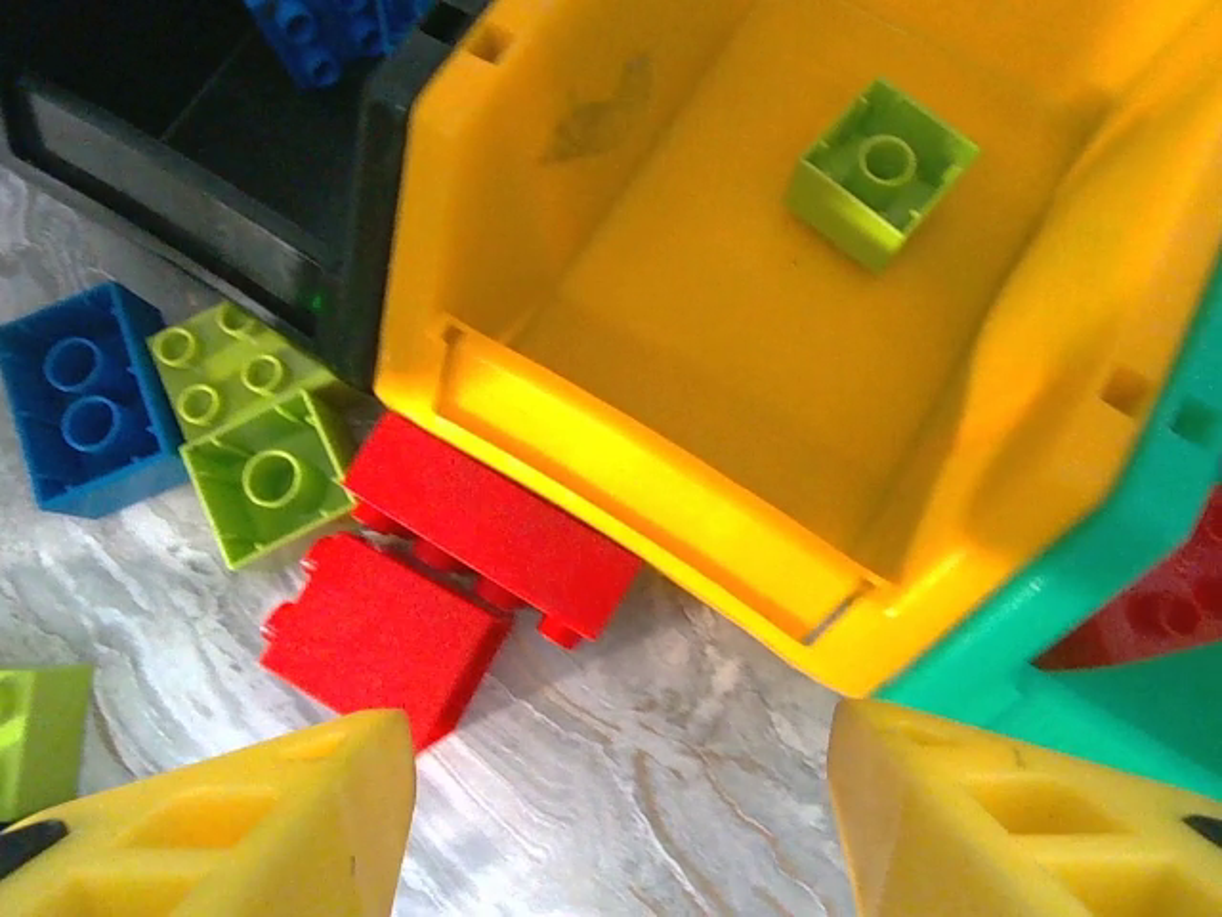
how long is the red lego at (417, 488) actually, not in the image
In cm, please. -> 6.4 centimetres.
The red lego at (417, 488): how wide (cm)? -> 2.0 centimetres.
What's the distance between the red lego at (417, 488) and the blue brick at (100, 438) (cm)? -> 8.5 centimetres.
How far away from the viewer does the red lego at (417, 488) sit (cm)? -> 15.8 centimetres.
